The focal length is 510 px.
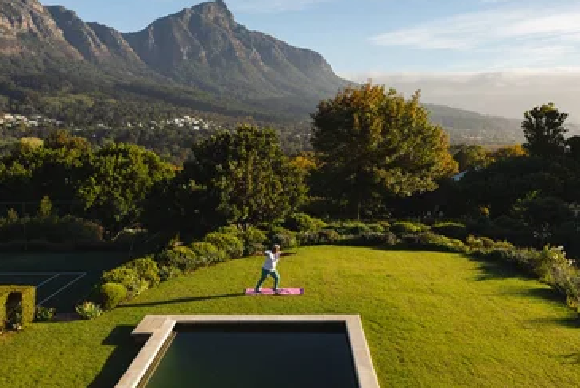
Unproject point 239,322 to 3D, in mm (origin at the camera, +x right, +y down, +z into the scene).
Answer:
(-1173, 2951, 11670)

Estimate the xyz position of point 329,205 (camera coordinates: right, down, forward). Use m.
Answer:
(2.30, 0.70, 29.36)

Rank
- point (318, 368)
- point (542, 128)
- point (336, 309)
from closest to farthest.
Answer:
point (318, 368), point (336, 309), point (542, 128)

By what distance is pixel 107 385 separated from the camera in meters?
9.13

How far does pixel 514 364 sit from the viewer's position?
31.8 ft

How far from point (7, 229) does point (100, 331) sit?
1609 centimetres

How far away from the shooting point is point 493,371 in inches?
370

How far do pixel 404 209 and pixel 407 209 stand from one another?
18cm

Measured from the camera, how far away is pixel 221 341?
1120cm

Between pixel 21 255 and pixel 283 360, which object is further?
pixel 21 255

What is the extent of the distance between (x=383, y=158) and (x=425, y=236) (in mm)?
6788

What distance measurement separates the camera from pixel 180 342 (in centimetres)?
1112

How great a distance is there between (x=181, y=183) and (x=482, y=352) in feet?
44.7

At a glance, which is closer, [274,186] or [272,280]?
[272,280]

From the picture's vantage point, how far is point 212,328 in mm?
11737

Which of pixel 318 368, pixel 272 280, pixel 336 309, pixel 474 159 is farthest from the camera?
pixel 474 159

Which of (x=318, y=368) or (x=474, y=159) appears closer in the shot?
(x=318, y=368)

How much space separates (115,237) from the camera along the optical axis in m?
26.4

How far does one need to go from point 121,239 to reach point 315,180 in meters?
10.6

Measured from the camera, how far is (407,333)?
1123cm

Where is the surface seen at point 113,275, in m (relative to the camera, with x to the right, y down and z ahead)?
(-4.96, 2.30, 14.17)

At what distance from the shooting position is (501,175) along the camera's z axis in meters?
27.7

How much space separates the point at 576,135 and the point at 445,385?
87.4ft
